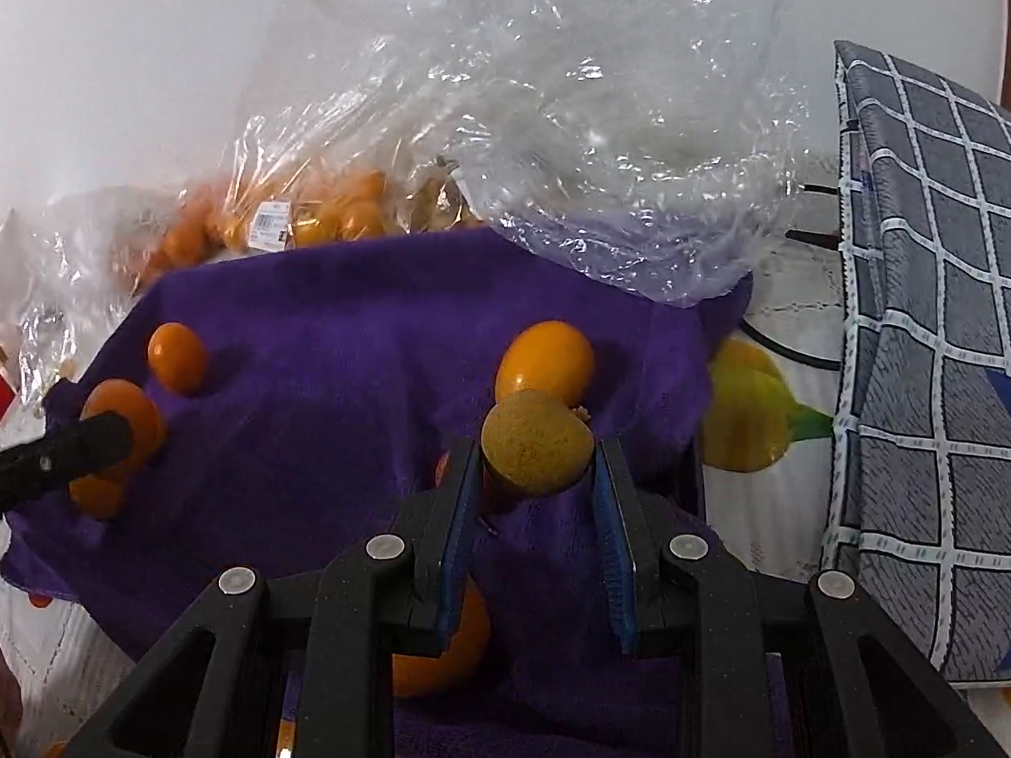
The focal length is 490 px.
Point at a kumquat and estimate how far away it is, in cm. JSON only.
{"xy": [545, 362], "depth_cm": 17.0}
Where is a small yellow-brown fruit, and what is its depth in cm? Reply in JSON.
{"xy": [537, 442], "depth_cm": 10.9}
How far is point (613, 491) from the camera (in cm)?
9.8
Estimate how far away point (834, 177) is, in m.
0.270
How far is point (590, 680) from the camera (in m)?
0.102
